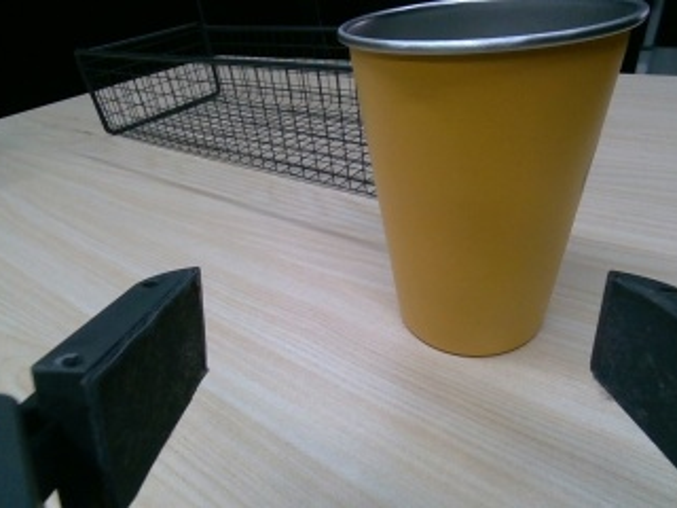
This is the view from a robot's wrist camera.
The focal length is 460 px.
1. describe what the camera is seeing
A yellow-orange cup with a silver rim stands on a light wood-grain tabletop between two dark gripper fingers, with a black wire basket behind it.
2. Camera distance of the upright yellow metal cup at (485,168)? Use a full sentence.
The distance between the lens and the upright yellow metal cup at (485,168) is 12.1 cm.
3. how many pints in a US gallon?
8 pints
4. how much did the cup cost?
Can't tell from the photo.
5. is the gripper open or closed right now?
The gripper is open.
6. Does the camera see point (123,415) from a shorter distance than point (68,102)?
yes
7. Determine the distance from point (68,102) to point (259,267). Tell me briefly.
The distance of point (68,102) from point (259,267) is about 53.7 cm.
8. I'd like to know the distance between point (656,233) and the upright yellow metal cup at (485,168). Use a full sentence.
The vector from point (656,233) to the upright yellow metal cup at (485,168) has a length of 15.6 cm.
